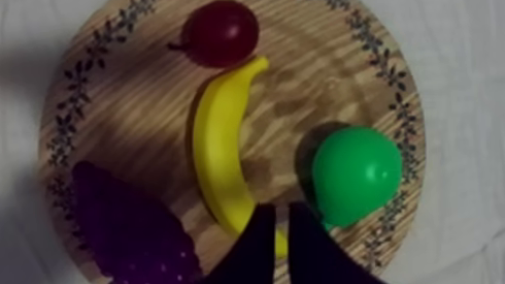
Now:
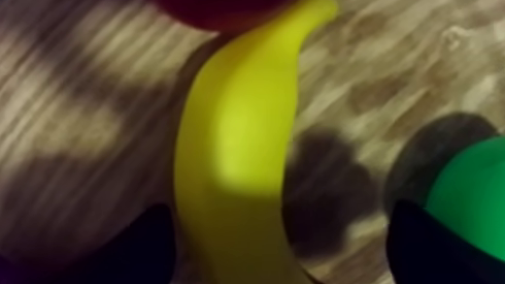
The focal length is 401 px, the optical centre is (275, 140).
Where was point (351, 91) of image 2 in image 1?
[276, 105]
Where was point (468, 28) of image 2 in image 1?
[339, 77]
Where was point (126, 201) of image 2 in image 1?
[164, 147]
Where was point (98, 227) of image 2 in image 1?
[147, 160]
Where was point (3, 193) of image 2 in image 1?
[101, 136]
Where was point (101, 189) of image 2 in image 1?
[153, 139]
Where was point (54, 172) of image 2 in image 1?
[131, 128]
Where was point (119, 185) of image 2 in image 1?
[162, 138]
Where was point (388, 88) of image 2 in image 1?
[294, 105]
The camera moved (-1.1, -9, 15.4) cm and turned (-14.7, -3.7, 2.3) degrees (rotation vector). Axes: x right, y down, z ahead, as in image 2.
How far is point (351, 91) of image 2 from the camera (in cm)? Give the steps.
In image 1: (276, 105)
Lens distortion: small
Without the rotation = (276, 105) rotated by (14.7, 3.7, -2.3) degrees = (299, -4)
Disparity in y = -4 - 91 = -95 px
Pixels from centre = -4 - 140 = -144 px
Depth = (focal length * move down - pixels from centre * move ahead) / disparity = (401 * (-9) - (-144) * 15.4) / (-95) = (-3609 - (-2217.6)) / (-95) = -1391.4 / (-95) = 14.6 cm
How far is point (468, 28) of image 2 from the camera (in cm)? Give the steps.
In image 1: (339, 77)
Lens distortion: too large to triangulate
Estimated depth ≈ 15.1 cm
